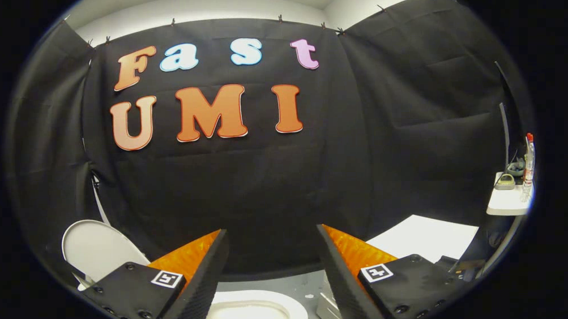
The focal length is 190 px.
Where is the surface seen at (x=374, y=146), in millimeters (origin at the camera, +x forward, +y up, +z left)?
(1201, 104, -642)

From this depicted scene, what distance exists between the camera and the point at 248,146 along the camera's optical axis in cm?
98.0

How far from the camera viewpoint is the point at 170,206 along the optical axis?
884mm

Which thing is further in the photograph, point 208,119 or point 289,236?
point 289,236

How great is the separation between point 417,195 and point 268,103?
1114mm

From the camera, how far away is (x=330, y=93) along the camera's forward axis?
116.7 centimetres

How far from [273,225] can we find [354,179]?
0.636m

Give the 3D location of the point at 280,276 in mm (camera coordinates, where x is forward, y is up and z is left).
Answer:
(1165, -1038, 6)

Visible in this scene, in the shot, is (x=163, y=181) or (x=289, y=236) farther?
(x=289, y=236)

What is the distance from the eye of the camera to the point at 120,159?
2.517 feet

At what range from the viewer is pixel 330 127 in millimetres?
1150

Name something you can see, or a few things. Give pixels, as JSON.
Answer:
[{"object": "bottle", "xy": [529, 163]}, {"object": "white board", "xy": [426, 237]}, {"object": "small white shelf", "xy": [507, 201]}, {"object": "grey box", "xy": [328, 307]}]

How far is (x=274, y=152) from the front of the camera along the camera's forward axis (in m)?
1.030

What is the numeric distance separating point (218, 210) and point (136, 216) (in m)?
0.574

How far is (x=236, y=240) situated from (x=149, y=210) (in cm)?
58.3

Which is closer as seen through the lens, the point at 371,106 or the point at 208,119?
the point at 208,119

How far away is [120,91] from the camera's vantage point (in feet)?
2.327

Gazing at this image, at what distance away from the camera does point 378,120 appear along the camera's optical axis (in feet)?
3.772
